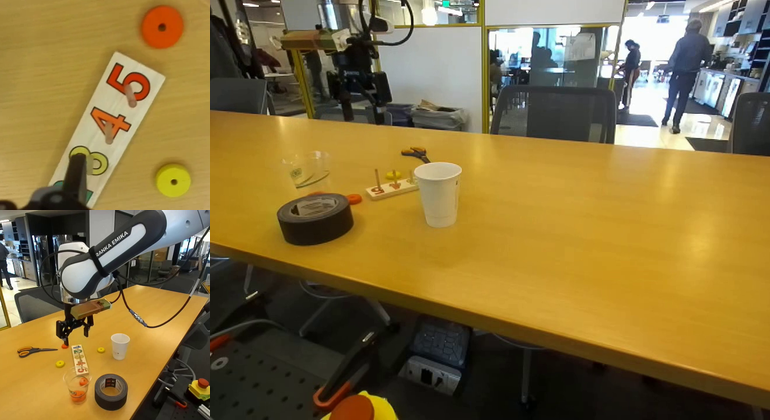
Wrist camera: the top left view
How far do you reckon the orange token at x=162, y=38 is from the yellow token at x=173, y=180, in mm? My estimate is 149 millimetres.
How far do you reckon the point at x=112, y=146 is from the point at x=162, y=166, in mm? My estimate is 62 millimetres.
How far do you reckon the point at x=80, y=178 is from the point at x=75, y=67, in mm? My estimate is 194 millimetres.
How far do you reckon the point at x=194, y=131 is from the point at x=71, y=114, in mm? My estimate is 127 millimetres.
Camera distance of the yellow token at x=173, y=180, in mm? Roughly 338 millimetres.
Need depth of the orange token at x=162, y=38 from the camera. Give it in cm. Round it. About 29 centimetres.
